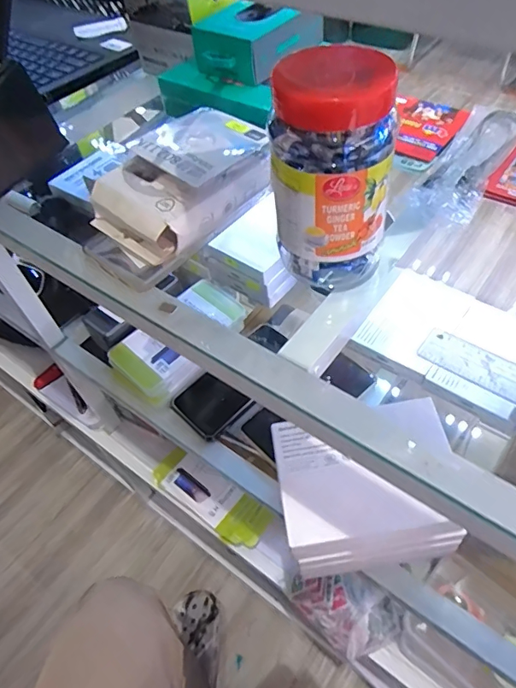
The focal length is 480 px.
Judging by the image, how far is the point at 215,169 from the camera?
1.219 ft

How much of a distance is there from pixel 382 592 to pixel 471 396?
27.3 cm

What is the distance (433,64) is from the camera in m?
2.098

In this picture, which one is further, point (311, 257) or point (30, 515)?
point (30, 515)

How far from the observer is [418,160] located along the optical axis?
424mm

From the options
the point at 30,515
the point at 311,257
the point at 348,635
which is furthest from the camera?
the point at 30,515

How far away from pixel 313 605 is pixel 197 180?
555 mm

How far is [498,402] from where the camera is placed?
515 millimetres

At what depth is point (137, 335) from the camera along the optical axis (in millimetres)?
626

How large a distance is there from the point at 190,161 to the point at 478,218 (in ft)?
4.725

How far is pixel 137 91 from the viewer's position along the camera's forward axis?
599mm

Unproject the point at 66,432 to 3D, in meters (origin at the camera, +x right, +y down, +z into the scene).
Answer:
(-0.454, 0.211, 1.167)

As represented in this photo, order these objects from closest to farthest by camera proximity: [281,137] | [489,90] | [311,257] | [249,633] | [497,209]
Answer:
1. [281,137]
2. [311,257]
3. [249,633]
4. [497,209]
5. [489,90]

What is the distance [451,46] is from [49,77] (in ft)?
6.890

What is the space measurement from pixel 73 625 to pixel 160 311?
36.6 centimetres

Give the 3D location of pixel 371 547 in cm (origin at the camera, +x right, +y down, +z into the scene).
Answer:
(9.5, 17.0, 39.8)

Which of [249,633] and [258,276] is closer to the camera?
[258,276]

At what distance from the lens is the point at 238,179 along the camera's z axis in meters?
0.380

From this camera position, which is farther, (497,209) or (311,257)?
(497,209)

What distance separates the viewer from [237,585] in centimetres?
97.1

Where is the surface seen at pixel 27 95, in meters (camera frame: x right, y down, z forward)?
(-0.235, -0.255, 0.502)

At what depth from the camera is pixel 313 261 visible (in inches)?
12.81

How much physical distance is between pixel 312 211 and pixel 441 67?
89.55 inches
